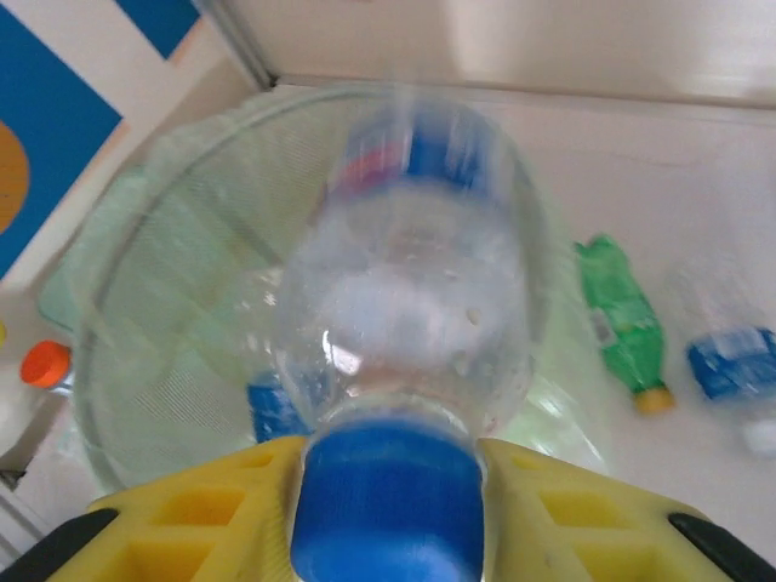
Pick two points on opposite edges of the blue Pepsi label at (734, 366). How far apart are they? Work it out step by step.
True span ~ 4.9 cm
Opposite edges: (727, 332), (741, 397)
Span in the image = sqrt((741 - 727)**2 + (397 - 332)**2) = 66 px
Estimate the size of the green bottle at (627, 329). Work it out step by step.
True span ~ 16.1 cm
Opposite edges: (596, 235), (655, 413)
Span in the image = sqrt((655 - 596)**2 + (413 - 235)**2) = 188 px
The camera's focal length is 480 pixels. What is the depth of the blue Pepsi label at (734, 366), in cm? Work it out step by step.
Distance from the camera = focal length * true span / span in the image = 480 * 4.9 / 66 = 35.6 cm
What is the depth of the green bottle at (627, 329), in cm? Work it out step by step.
Distance from the camera = focal length * true span / span in the image = 480 * 16.1 / 188 = 41.1 cm
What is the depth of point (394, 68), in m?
0.713
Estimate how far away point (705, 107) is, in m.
0.531
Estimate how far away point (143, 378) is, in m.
0.276
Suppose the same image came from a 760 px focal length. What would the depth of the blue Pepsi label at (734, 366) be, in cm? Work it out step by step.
Distance from the camera = focal length * true span / span in the image = 760 * 4.9 / 66 = 56.4 cm
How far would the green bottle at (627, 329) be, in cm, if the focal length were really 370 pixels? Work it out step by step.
Distance from the camera = focal length * true span / span in the image = 370 * 16.1 / 188 = 31.7 cm
